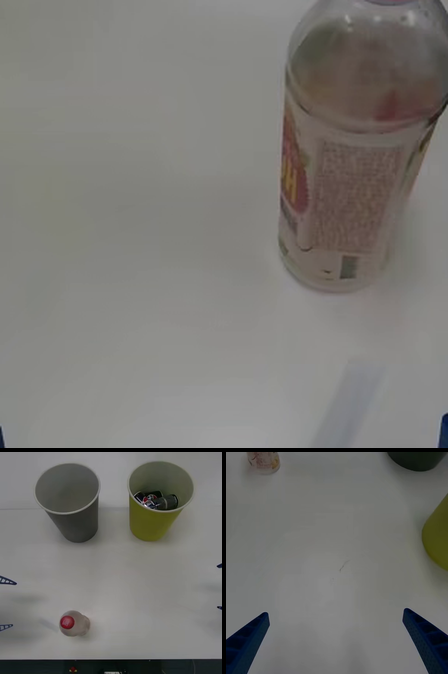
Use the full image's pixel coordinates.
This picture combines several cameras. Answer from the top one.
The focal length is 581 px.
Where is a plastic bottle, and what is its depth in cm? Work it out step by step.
Pixel: (364, 115)
Edges: (289, 51), (441, 112)
Size in pixels = √((441 − 289)² + (112 − 51)²) = 164 px
Real size ≈ 6.3 cm
Distance = focal length × real size / size in pixels = 581 × 6.3 / 164 = 22.3 cm
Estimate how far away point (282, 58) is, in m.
0.435
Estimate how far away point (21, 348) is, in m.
0.338
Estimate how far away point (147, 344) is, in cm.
33.6
